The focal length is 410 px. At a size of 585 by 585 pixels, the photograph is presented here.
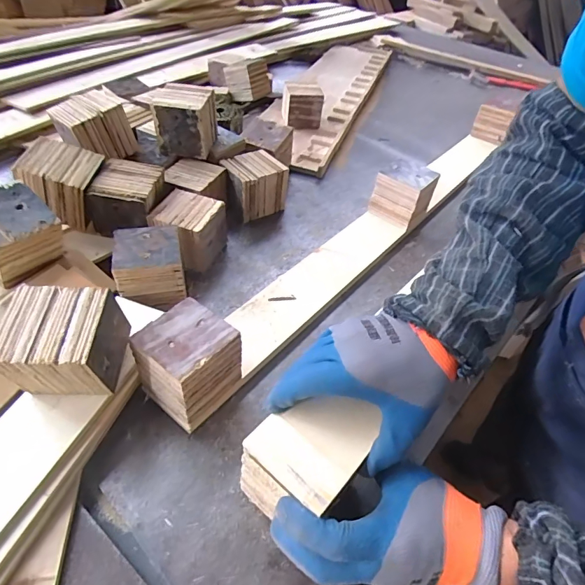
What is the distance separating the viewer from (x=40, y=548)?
0.348 meters

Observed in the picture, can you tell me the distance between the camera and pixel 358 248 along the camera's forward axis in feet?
2.158

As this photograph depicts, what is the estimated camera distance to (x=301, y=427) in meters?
0.344

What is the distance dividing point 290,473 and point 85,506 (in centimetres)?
21.5

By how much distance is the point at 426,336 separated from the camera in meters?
0.328

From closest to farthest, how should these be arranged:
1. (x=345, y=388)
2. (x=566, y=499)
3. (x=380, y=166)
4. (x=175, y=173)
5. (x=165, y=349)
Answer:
(x=345, y=388) → (x=165, y=349) → (x=566, y=499) → (x=175, y=173) → (x=380, y=166)

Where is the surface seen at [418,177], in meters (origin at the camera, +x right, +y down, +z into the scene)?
(0.204, -0.186, 0.663)

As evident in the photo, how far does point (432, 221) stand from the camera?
76.9cm

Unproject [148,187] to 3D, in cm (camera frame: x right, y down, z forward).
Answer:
(-20.4, -14.9, 58.1)

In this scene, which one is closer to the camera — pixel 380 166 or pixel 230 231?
pixel 230 231

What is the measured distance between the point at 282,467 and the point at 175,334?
0.169 metres

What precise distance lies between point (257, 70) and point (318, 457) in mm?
1012

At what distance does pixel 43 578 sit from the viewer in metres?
0.335

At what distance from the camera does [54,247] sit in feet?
1.772

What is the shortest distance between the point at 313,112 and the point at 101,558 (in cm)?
90.1

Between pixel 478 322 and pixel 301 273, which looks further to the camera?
pixel 301 273

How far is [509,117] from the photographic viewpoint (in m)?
0.959

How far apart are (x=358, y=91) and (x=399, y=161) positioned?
418mm

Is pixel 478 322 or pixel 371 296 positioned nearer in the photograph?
pixel 478 322

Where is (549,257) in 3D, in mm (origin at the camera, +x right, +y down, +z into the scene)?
(221, -30, 352)

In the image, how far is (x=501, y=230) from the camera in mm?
350

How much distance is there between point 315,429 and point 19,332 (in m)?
0.278

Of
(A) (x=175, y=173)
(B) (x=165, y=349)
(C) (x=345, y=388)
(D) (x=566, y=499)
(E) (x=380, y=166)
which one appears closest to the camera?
(C) (x=345, y=388)
